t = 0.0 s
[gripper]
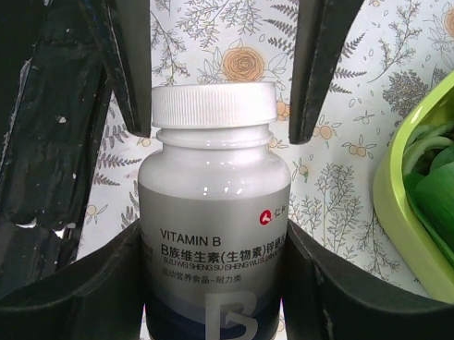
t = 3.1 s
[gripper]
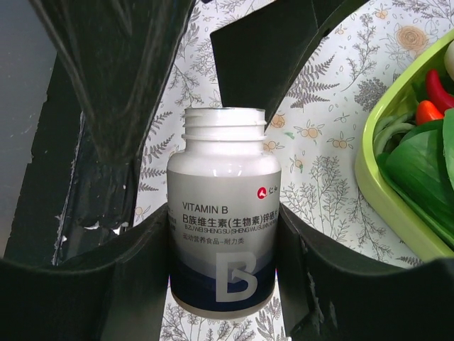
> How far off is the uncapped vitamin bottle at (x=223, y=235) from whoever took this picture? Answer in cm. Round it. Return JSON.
{"answer_cm": 10}
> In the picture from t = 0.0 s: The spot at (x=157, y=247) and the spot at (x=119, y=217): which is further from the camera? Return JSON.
{"answer": "spot at (x=119, y=217)"}
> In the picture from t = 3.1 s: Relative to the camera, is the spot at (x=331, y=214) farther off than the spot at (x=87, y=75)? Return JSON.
{"answer": true}
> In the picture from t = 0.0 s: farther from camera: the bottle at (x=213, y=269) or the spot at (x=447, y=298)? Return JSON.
{"answer": "spot at (x=447, y=298)"}
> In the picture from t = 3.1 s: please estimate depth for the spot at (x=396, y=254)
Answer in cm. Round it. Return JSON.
{"answer_cm": 28}
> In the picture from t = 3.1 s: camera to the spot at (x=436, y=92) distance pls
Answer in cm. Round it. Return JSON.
{"answer_cm": 26}
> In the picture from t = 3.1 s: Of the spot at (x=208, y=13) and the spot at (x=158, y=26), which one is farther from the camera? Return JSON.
{"answer": "spot at (x=208, y=13)"}
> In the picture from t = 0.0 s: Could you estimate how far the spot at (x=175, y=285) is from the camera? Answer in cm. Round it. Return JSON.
{"answer_cm": 11}
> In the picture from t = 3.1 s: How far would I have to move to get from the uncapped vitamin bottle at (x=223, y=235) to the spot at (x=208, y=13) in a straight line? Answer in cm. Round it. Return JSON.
{"answer_cm": 37}
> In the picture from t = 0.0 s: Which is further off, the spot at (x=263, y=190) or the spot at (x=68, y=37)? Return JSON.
{"answer": "spot at (x=68, y=37)"}
